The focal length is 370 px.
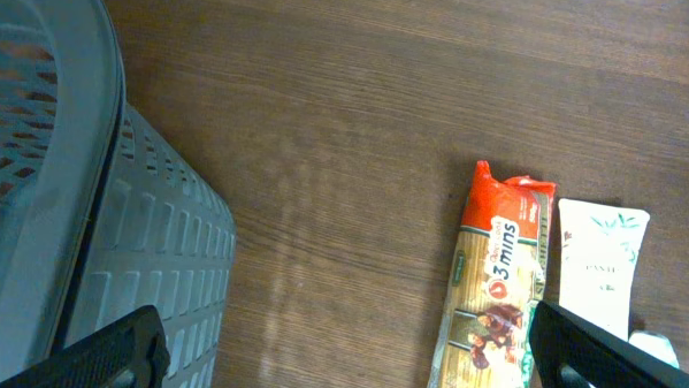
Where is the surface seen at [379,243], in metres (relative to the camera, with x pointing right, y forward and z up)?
(0.035, 0.378, -0.050)

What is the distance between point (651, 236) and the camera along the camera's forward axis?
1.195ft

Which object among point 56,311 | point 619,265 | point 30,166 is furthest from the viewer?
point 30,166

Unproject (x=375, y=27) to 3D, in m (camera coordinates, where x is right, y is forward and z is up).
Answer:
(0.036, 0.435, 0.195)

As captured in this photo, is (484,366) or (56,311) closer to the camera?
(56,311)

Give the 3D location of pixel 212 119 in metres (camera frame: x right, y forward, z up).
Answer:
(-0.148, 0.419, 0.084)

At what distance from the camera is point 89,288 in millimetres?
139

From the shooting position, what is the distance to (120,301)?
0.164 metres

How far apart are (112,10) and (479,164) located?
0.474m

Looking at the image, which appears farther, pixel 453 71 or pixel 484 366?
pixel 453 71

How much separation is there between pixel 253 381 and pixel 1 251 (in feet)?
0.932

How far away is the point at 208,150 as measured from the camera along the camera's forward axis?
1.348 feet

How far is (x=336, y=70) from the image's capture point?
42.4cm

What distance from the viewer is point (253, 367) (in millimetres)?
359

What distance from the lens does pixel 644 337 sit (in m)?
0.333

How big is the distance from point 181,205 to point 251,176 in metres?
0.181

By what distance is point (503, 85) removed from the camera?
40.9 centimetres

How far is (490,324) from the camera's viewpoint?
1.041ft

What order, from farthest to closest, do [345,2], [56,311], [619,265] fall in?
1. [345,2]
2. [619,265]
3. [56,311]

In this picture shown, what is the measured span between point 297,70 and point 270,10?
0.292 feet

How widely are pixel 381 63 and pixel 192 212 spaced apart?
27.8 cm

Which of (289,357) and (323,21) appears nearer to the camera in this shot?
(289,357)

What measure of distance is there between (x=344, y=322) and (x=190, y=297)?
15.8 cm
